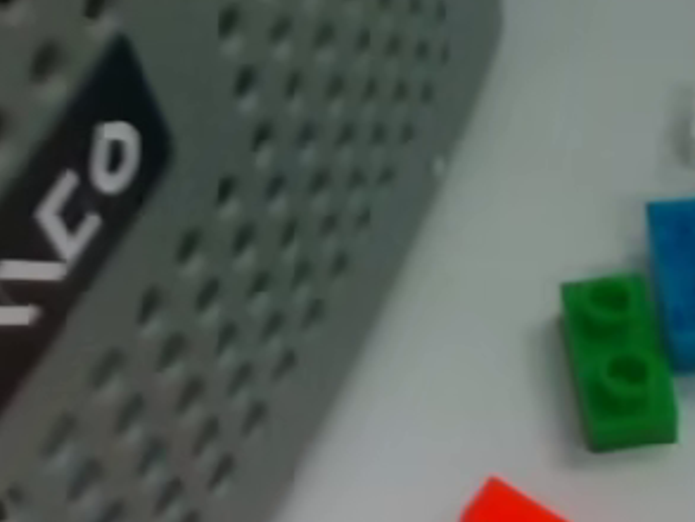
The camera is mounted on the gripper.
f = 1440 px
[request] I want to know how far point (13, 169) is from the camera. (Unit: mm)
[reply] about 148 millimetres
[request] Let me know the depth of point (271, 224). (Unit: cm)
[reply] about 20.4 centimetres
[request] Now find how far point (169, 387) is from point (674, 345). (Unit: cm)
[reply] about 10.0 centimetres
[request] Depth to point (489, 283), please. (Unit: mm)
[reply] about 276 millimetres
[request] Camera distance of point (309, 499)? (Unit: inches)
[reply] about 10.0 inches
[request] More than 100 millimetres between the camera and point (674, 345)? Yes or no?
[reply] yes
